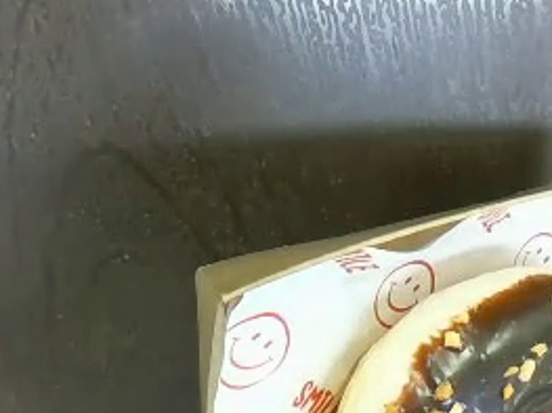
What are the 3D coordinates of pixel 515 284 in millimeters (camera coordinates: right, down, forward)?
(51, 16, 156)

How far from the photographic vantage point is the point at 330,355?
14.6cm

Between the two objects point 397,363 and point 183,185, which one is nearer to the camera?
point 397,363

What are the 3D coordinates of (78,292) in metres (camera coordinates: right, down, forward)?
(-0.057, 0.024, 0.212)

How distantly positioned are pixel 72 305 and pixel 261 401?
9.1 centimetres

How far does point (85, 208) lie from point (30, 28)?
0.169 feet

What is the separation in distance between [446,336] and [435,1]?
0.093 m

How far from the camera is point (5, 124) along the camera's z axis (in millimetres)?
194

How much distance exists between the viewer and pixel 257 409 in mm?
143

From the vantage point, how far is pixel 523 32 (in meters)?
0.198

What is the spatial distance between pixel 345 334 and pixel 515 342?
0.119 feet

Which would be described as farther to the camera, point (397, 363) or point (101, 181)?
point (101, 181)

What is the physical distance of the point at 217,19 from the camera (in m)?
0.190

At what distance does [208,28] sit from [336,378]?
9.5cm

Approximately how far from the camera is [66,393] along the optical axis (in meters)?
0.223

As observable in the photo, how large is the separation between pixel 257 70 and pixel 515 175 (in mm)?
79

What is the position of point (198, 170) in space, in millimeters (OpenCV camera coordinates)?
(-21, -10, 203)

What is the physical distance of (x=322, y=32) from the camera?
0.194 metres

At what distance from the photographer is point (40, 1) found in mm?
185

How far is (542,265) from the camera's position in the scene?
0.172 metres

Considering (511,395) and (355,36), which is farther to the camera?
(355,36)
